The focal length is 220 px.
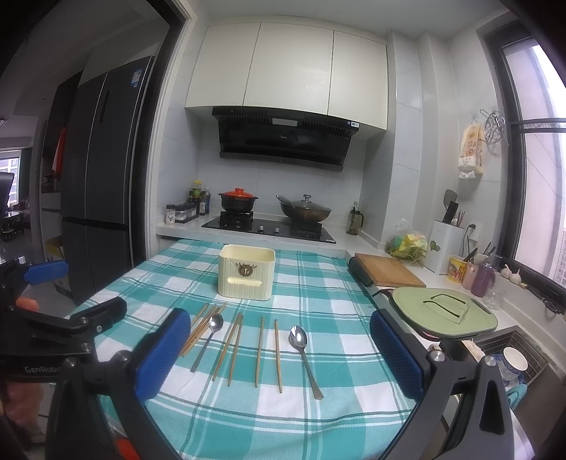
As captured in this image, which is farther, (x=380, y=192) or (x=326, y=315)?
(x=380, y=192)

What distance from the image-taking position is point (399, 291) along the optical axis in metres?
0.596

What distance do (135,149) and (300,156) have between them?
1.042m

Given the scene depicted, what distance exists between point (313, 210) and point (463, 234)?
2.741 ft

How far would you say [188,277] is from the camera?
2.273 ft

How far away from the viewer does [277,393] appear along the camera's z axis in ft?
1.027

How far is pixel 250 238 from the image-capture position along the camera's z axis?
1.064m

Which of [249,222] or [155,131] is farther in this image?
[249,222]

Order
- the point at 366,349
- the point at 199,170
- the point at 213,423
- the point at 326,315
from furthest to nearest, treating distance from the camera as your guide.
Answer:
the point at 199,170
the point at 326,315
the point at 366,349
the point at 213,423

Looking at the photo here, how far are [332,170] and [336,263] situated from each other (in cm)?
81.1

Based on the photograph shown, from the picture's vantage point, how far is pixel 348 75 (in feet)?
3.244

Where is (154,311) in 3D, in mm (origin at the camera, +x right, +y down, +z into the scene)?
(-320, 172, 474)

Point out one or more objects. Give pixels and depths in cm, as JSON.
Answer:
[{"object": "chopsticks", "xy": [259, 350], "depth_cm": 41.5}, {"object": "holder", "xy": [247, 271], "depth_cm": 59.2}, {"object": "spoons", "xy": [304, 354], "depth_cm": 42.2}, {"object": "table", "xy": [248, 421], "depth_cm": 24.7}]

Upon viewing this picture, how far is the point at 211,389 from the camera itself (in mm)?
300

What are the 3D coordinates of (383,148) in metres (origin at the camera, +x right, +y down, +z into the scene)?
(0.646, -0.597, 1.144)

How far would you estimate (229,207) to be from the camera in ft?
4.208

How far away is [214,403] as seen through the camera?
270mm

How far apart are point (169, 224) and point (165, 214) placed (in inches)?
3.28
